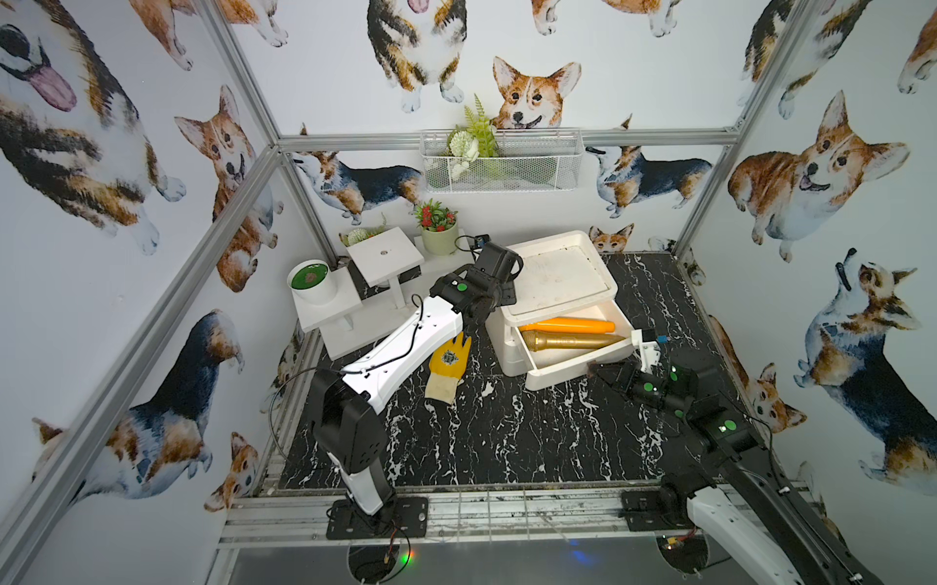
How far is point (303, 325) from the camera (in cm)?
87.5
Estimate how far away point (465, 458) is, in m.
0.833
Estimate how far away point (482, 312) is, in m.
0.593
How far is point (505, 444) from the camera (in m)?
0.849
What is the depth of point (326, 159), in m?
0.991
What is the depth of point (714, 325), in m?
1.112
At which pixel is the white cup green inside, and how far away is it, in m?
(313, 280), 0.869 m
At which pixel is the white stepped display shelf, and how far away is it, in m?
(341, 322), 1.005 m
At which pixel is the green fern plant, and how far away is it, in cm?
(478, 138), 82.5 cm
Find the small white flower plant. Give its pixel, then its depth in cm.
(356, 235), 106.9 cm
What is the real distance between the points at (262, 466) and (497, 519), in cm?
57.3
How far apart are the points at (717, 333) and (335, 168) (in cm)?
121.1
